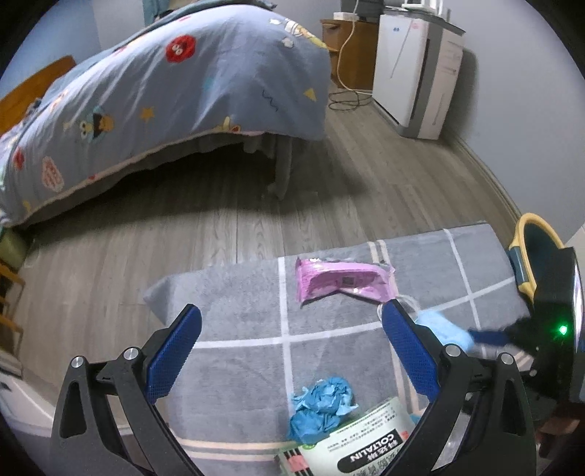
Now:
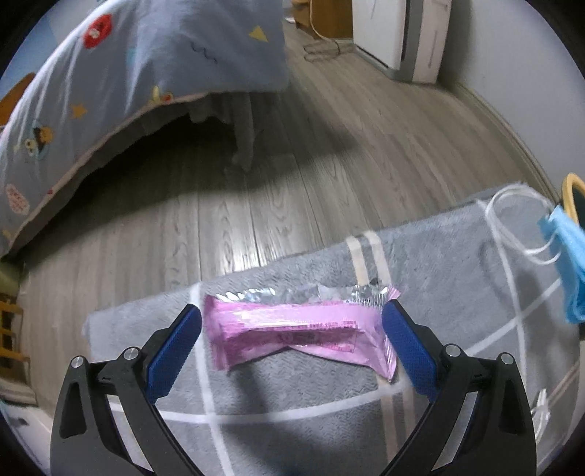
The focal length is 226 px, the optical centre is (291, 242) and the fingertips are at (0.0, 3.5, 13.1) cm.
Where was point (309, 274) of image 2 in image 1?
[348, 256]
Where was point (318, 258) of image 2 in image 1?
[352, 249]
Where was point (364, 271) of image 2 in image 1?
[376, 257]
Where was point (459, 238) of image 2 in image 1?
[429, 247]
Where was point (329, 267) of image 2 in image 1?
[358, 253]
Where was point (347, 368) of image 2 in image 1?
[369, 304]
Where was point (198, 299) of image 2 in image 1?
[283, 264]
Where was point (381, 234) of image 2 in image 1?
[385, 240]
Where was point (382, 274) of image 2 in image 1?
[386, 259]
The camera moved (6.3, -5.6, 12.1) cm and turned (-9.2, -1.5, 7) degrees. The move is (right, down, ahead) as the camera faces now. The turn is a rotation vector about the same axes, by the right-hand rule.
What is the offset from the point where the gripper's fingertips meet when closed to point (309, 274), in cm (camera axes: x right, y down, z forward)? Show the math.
In image 1: (348, 256)
Lens distortion: small
With the camera's turn undone = (348, 256) rotated by (9.2, 1.5, -7) degrees = (354, 212)
Parallax in y = 212 − 274 = -62 px
Pixels from centre = 212 − 242 = -30 px
Depth = (focal length × move down − pixels from centre × move ahead) ÷ parallax = (226 × (-5.6) − (-30) × 12.1) ÷ (-62) = (-1265.6 − (-363)) ÷ (-62) = -902.6 ÷ (-62) = 14.6 cm
Right of the camera = (x − centre x) × depth ÷ focal length = (309 − 291) × 14.6 ÷ 226 = 1.2 cm
Down from the camera = (y − centre y) × depth ÷ focal length = (274 − 242) × 14.6 ÷ 226 = 2.1 cm
From the fingertips = (right, down, depth) − fingertips = (1.2, 2.1, 14.6) − (0.0, 3.5, 13.1) = (1.2, -1.4, 1.5) cm
Is that point where the fingertips would close? no
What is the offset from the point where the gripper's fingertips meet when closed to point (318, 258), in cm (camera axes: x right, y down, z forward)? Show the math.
In image 1: (352, 249)
Lens distortion: small
With the camera's turn undone = (352, 249) rotated by (9.2, 1.5, -7) degrees = (357, 205)
Parallax in y = 205 − 258 = -53 px
Pixels from centre = 205 − 242 = -37 px
Depth = (focal length × move down − pixels from centre × move ahead) ÷ parallax = (226 × (-5.6) − (-37) × 12.1) ÷ (-53) = (-1265.6 − (-447.7)) ÷ (-53) = -817.9 ÷ (-53) = 15.4 cm
Right of the camera = (x − centre x) × depth ÷ focal length = (318 − 291) × 15.4 ÷ 226 = 1.8 cm
Down from the camera = (y − centre y) × depth ÷ focal length = (258 − 242) × 15.4 ÷ 226 = 1.1 cm
From the fingertips = (right, down, depth) − fingertips = (1.8, 1.1, 15.4) − (0.0, 3.5, 13.1) = (1.8, -2.4, 2.3) cm
Is that point where the fingertips would close? no
